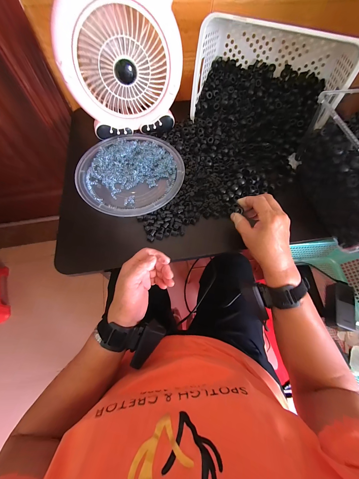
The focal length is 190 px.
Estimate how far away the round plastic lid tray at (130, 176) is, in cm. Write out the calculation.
Edges: (74, 176), (184, 176)
True size ≈ 25.2 cm
Size in the image = 184 − 74 = 110 px
Depth = focal length × true size ÷ size in the image = 190 × 25.2 ÷ 110 = 43.5 cm
